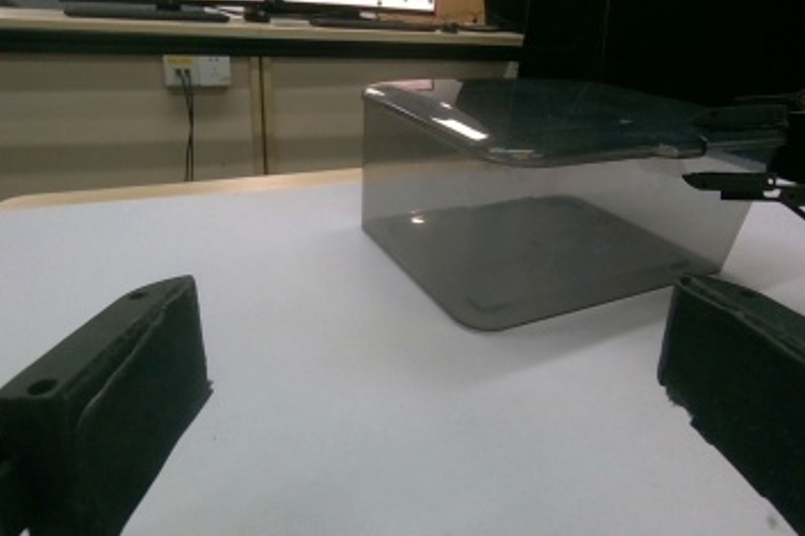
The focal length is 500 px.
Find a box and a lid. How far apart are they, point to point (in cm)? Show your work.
Box: pixel (533, 212), depth ~ 24.0 cm
Lid: pixel (528, 121), depth ~ 26.5 cm
Difference across the image ~ 5.2 cm
Depth difference = 26.5 - 24.0 = 2.5 cm
Distance = sqrt(difference across the image**2 + depth difference**2) = sqrt(5.2**2 + 2.5**2) = 5.8 cm
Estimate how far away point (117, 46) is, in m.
0.909
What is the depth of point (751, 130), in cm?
28.7
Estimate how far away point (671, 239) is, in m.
0.299
